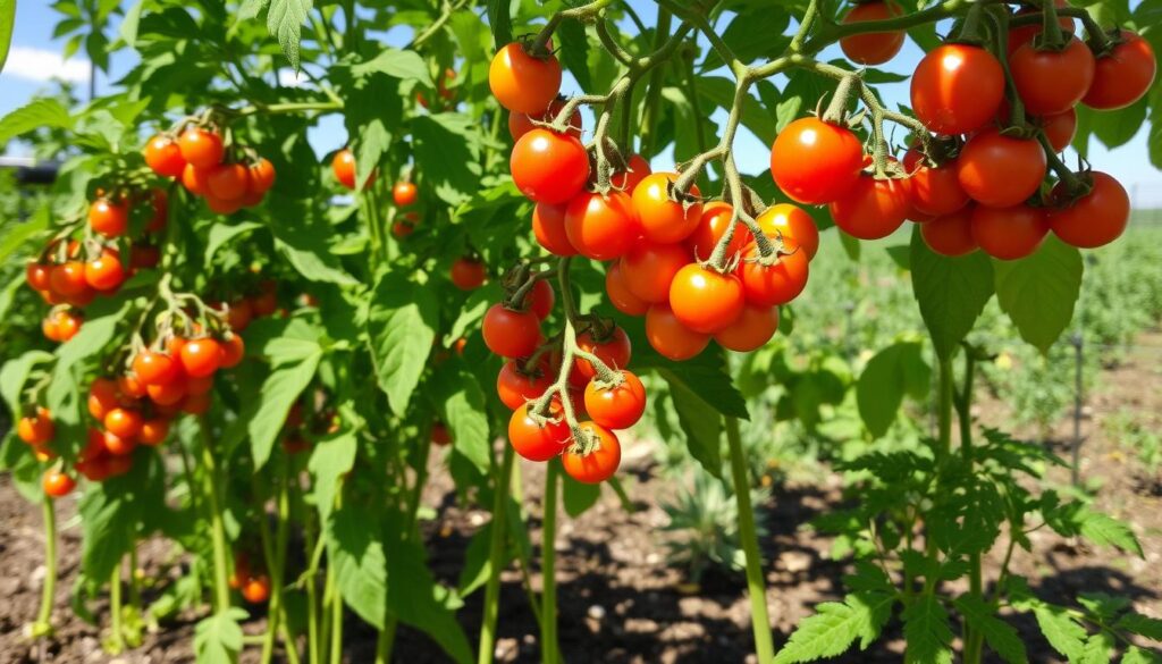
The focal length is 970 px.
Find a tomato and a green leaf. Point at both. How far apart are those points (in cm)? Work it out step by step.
Tomato: pixel (957, 89), depth ~ 32.7 cm
Green leaf: pixel (401, 335), depth ~ 60.1 cm
Difference in the image plane ~ 25.2 cm
Depth difference = 60.1 - 32.7 = 27.4 cm
Total distance = sqrt(difference in the image plane**2 + depth difference**2) = sqrt(25.2**2 + 27.4**2) = 37.2 cm
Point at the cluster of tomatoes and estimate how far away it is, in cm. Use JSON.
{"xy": [210, 169], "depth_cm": 64.0}
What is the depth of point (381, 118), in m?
0.618
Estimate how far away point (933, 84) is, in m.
0.328
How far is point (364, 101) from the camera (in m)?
0.622
